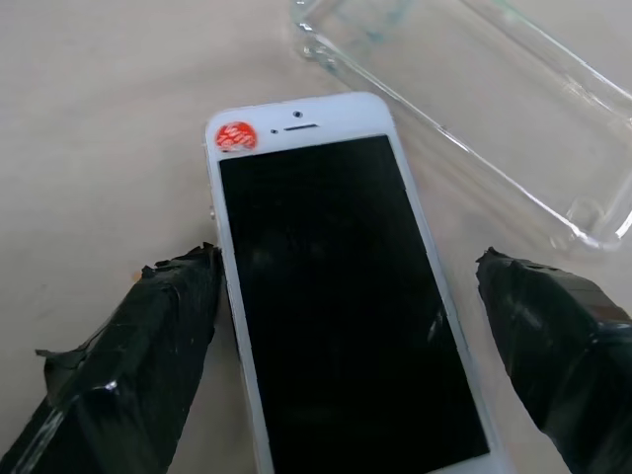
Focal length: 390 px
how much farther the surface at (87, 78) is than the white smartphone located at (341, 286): 2.6 cm
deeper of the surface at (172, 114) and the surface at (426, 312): the surface at (172, 114)
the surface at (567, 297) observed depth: 6.6 cm
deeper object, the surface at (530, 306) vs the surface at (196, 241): the surface at (196, 241)
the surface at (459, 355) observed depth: 9.1 cm
